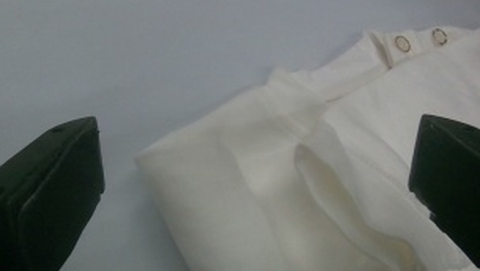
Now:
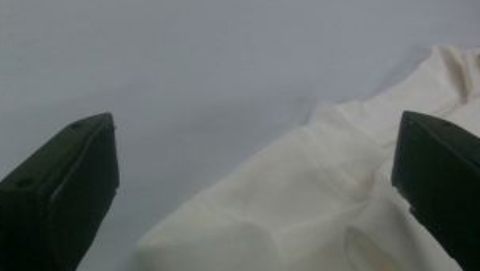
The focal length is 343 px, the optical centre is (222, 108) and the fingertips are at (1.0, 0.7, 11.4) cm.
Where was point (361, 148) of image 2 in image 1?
[306, 100]
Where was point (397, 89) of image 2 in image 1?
[337, 61]
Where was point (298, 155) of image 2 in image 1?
[257, 105]
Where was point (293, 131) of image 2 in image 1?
[255, 89]
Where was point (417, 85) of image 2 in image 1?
[353, 58]
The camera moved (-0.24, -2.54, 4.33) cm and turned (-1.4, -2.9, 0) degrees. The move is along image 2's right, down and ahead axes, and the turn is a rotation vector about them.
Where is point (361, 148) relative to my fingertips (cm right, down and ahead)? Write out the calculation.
Same point in image 1: (306, 100)
Lens distortion: small
Without the rotation = (306, 100) rotated by (1.4, 2.9, 0) degrees = (325, 91)
Disparity in y = 91 − 148 = -57 px
Pixels from centre = 91 − 108 = -17 px
Depth = (focal length × move down − pixels from centre × move ahead) / disparity = (343 × (-2.54) − (-17) × 4.33) / (-57) = (-871.22 − (-73.61)) / (-57) = -797.61 / (-57) = 14.0 cm
Right of the camera = (x − centre x) × depth / focal length = (361 − 222) × 14.0 / 343 = 5.7 cm
Down from the camera = (y − centre y) × depth / focal length = (148 − 108) × 14.0 / 343 = 1.6 cm
From the fingertips = (right, down, depth) − fingertips = (5.7, 1.6, 14.0) − (1.0, 0.7, 11.4) = (4.7, 0.9, 2.6) cm
Between the fingers? no
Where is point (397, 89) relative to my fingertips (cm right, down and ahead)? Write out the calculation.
Same point in image 1: (337, 61)
Lens distortion: small
Without the rotation = (337, 61) rotated by (1.4, 2.9, 0) degrees = (357, 51)
Disparity in x = 357 − 397 = -40 px
Pixels from centre = 357 − 222 = 135 px
Depth = (focal length × move right − pixels from centre × move ahead) / disparity = (343 × (-0.24) − 135 × 4.33) / (-40) = (-82.32 − 584.55) / (-40) = -666.87 / (-40) = 16.7 cm
Right of the camera = (x − centre x) × depth / focal length = (397 − 222) × 16.7 / 343 = 8.5 cm
Down from the camera = (y − centre y) × depth / focal length = (89 − 108) × 16.7 / 343 = -0.9 cm
From the fingertips = (right, down, depth) − fingertips = (8.5, -0.9, 16.7) − (1.0, 0.7, 11.4) = (7.5, -1.6, 5.3) cm
Between the fingers? no
